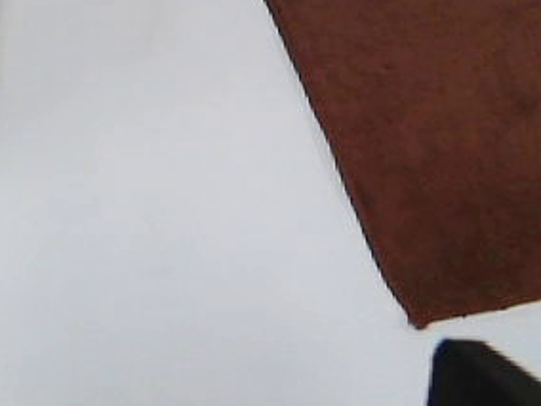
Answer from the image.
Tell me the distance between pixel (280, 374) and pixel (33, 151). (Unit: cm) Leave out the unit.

16.9

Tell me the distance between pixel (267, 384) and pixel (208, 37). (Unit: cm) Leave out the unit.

21.4

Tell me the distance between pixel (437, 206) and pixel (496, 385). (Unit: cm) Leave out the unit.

35.6

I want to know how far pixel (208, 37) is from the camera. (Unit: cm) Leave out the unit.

52.4

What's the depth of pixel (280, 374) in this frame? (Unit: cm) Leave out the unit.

39.9

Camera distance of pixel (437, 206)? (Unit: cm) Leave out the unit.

46.0

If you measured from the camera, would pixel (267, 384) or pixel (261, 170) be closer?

pixel (267, 384)

